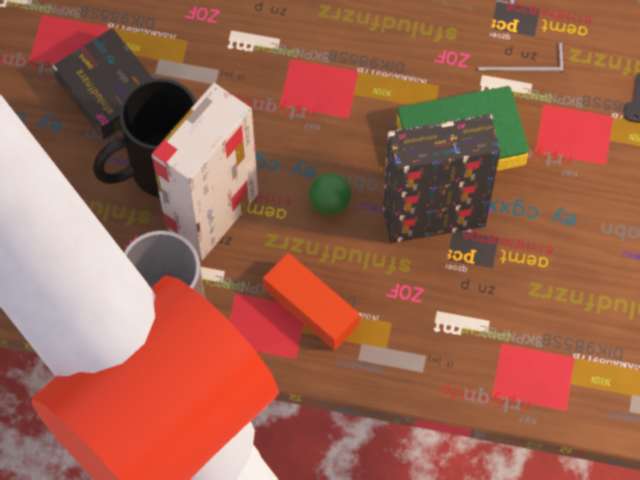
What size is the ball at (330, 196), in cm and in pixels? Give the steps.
True size ≈ 3.8 cm
Edge pixels: (330, 173), (330, 214)
Size in the image = 214 - 173 = 41 px
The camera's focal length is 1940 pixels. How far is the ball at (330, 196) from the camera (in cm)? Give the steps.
Distance = focal length * true size / size in the image = 1940 * 3.8 / 41 = 179.8 cm
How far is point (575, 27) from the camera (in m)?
1.91
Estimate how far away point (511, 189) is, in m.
1.84
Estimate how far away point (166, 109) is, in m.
1.82
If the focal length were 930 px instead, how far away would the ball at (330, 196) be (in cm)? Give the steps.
Distance = focal length * true size / size in the image = 930 * 3.8 / 41 = 86.2 cm
